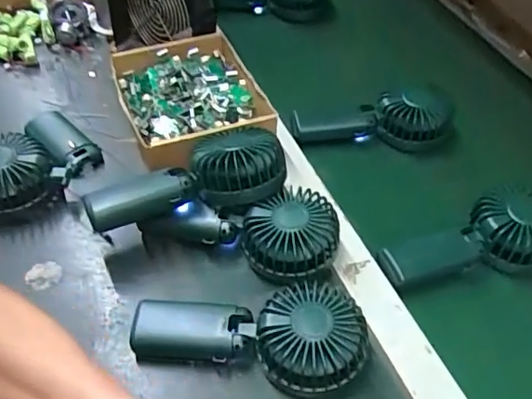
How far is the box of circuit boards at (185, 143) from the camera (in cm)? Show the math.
Opposite edges: (127, 118), (248, 70)
True size ≈ 14.5 cm
Size in pixels = sqrt((248 - 127)^2 + (118 - 70)^2) = 130 px
Focal length ≈ 530 px
Distance from the camera = focal length * true size / size in pixels = 530 * 14.5 / 130 = 59.1 cm
